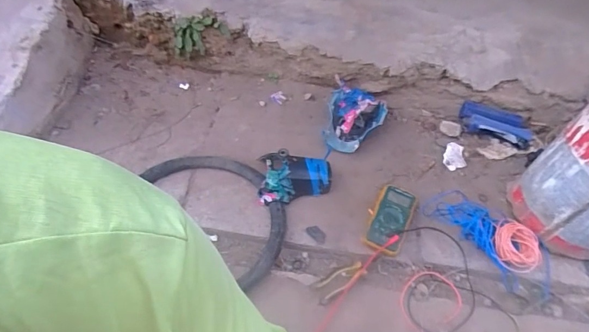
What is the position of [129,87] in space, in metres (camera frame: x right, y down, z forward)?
(-0.574, -0.274, 1.400)

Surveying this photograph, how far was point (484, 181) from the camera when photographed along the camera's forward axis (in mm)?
1218

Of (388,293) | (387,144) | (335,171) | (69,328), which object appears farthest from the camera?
(387,144)

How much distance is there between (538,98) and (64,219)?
5.009ft

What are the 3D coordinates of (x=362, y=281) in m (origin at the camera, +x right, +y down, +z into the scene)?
(0.168, 0.284, 0.993)

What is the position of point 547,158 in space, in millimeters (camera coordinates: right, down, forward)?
(638, -19, 1017)

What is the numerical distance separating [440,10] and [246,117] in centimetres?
75.8

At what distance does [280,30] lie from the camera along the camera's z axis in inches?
53.01

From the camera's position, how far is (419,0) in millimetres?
1419

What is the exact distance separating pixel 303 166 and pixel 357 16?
2.004 feet

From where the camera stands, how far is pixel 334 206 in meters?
1.12

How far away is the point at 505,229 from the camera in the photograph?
101.7 cm

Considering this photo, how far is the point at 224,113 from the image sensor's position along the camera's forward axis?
53.40 inches

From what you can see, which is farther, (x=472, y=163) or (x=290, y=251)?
(x=472, y=163)

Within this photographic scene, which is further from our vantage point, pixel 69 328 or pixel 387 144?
pixel 387 144

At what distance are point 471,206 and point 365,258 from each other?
0.34 meters

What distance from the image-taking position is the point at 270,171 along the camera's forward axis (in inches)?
42.87

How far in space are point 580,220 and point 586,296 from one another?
0.23m

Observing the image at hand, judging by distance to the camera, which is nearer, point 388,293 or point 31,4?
point 388,293

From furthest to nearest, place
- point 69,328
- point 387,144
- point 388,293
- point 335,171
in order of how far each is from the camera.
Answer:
point 387,144 → point 335,171 → point 388,293 → point 69,328

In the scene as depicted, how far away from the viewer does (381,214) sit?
105.5cm

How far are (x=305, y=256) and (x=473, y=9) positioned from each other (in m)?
1.02

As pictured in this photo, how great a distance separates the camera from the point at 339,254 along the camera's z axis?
103.2 cm
